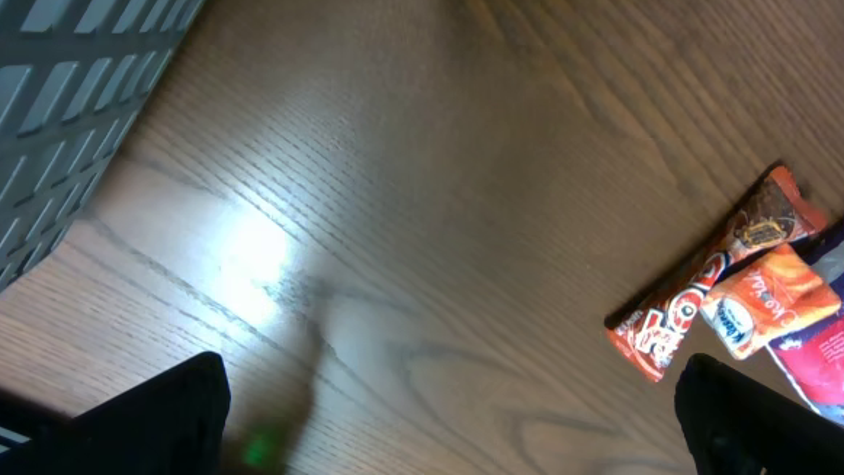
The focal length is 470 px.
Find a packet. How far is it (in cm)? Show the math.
Location: (774, 218)
Opposite edges: (624, 356), (798, 195)
Size in pixels = √((798 − 624)² + (356 − 195)²) = 237 px
Physical size ≈ 16.8 cm
Depth = focal length × physical size / size in pixels = 470 × 16.8 / 237 = 33.3 cm
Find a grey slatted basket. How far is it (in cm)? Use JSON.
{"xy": [87, 10], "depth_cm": 13.4}
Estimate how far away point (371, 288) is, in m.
0.332
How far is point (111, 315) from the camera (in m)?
0.315
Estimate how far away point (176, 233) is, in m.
0.304
